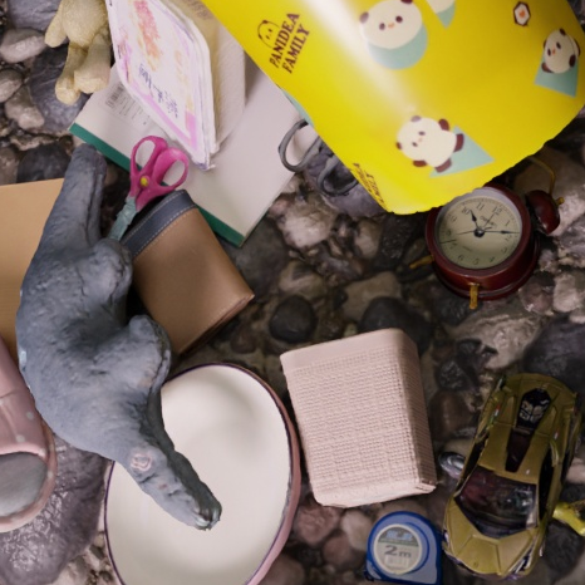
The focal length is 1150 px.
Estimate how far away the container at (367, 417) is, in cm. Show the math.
Edges: (344, 338), (380, 503)
Actual span ≈ 12.3 cm
Apparent span = √((380 - 344)² + (503 - 338)²) = 169 px
Distance from the camera = focal length × actual span / apparent span = 1150 × 12.3 / 169 = 83.7 cm
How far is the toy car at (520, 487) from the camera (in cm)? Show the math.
Edges: (553, 377), (477, 575)
Actual span ≈ 14.6 cm
Apparent span = √((553 - 477)² + (575 - 377)²) = 212 px
Distance from the camera = focal length × actual span / apparent span = 1150 × 14.6 / 212 = 79.2 cm
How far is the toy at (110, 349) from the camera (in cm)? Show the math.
Edges: (73, 152), (210, 528)
Actual span ≈ 31.6 cm
Apparent span = √((210 - 73)² + (528 - 152)²) = 400 px
Distance from the camera = focal length × actual span / apparent span = 1150 × 31.6 / 400 = 90.8 cm
